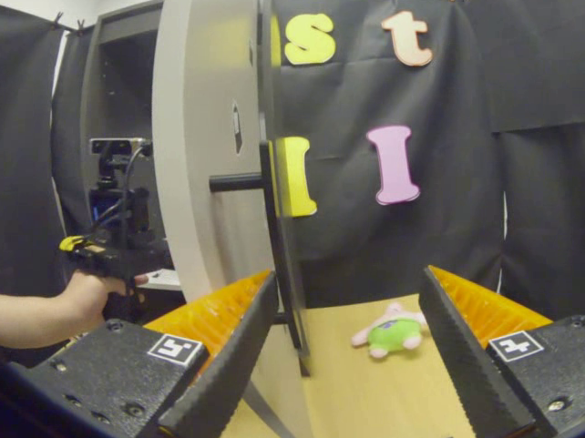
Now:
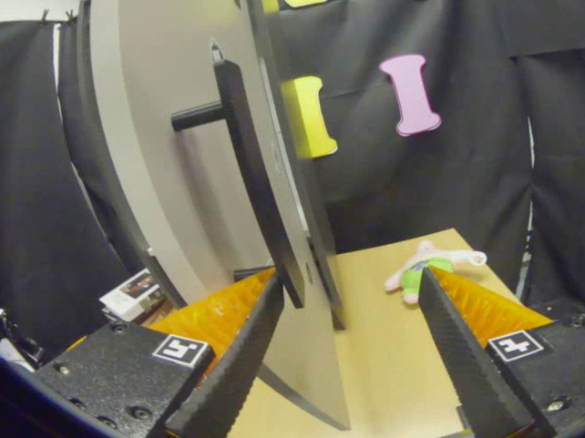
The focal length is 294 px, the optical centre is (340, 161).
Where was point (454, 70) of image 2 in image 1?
[437, 143]
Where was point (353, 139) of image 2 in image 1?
[332, 203]
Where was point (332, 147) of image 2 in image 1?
[311, 209]
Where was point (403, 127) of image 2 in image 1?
[382, 197]
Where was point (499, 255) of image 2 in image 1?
hidden
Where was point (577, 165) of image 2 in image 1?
[549, 235]
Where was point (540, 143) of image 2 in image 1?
[514, 216]
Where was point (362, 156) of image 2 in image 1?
[339, 220]
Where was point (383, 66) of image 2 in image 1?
[370, 134]
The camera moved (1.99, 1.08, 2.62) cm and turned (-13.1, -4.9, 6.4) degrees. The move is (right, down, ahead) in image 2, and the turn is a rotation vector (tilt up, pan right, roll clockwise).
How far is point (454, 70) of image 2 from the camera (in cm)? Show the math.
In image 1: (437, 143)
Lens distortion: too large to triangulate
Depth ≈ 90.1 cm
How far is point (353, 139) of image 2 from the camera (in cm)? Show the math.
In image 1: (332, 203)
Lens distortion: small
Corrected for the turn = (332, 203) rotated by (13.1, 4.9, -6.4) degrees = (358, 135)
Disparity in x = 358 - 353 = 5 px, too small to triangulate
Depth ≈ 98.2 cm
